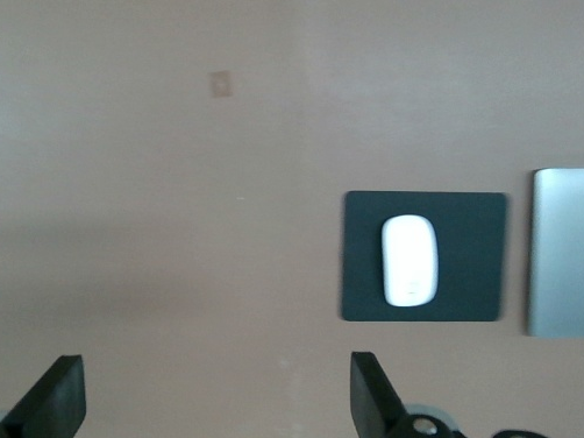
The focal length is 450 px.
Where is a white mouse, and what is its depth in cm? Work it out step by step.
Location: (408, 235)
Edges: (409, 214), (409, 305)
Size in the image = 305 - 214 = 91 px
True size: about 11.0 cm
Depth = focal length * true size / size in the image = 450 * 11.0 / 91 = 54.4 cm
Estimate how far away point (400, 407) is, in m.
0.116
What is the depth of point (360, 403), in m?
0.136
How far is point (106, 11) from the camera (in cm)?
51.2
